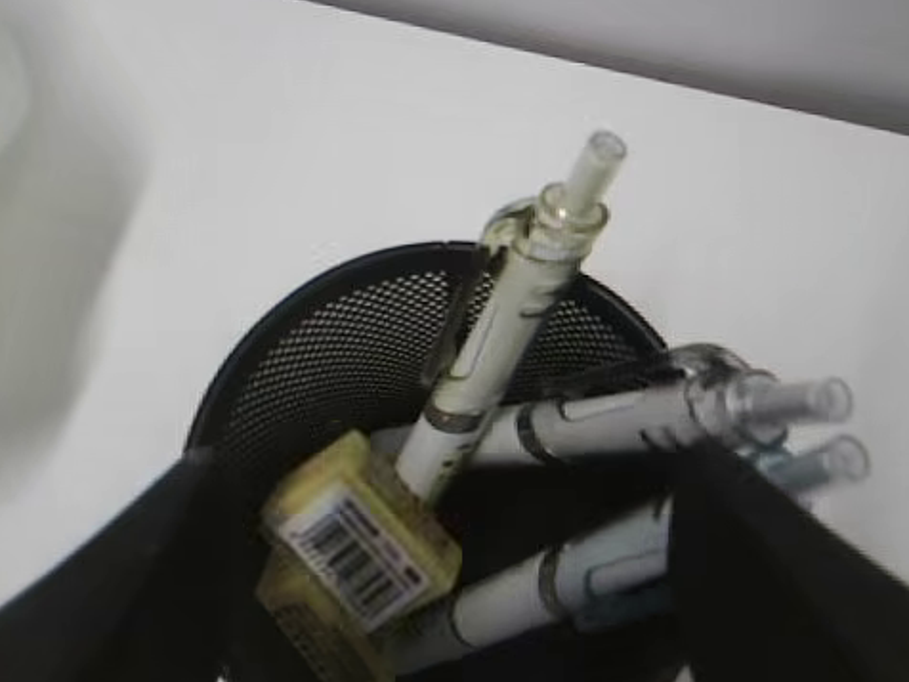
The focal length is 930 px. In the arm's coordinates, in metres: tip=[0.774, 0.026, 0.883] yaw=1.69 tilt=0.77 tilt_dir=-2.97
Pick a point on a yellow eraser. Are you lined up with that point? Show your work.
Yellow eraser: pixel (352, 535)
Where the gripper would land if lowered vertically: (465, 560)
Error right in the image ≈ -0.020 m
Error up in the image ≈ 0.003 m
Image right, in the arm's axes = (cos(yaw), sin(yaw)) = (cos(1.69), sin(1.69)) = (-0.119, 0.993)
Image up, in the arm's axes = (-sin(yaw), cos(yaw)) = (-0.993, -0.119)
Move = error right × image right + error up × image up = -0.020 × (-0.119, 0.993) + 0.003 × (-0.993, -0.119) = (-0.001, -0.020) m
Goal = tip + move = (0.774, 0.026) + (-0.001, -0.020) = (0.773, 0.006) m
Distance to move = √((-0.001)² + (-0.020)²) = 0.02002 m
Lined up (within 0.02 m)? 0.02002 ≥ 0.02, so no
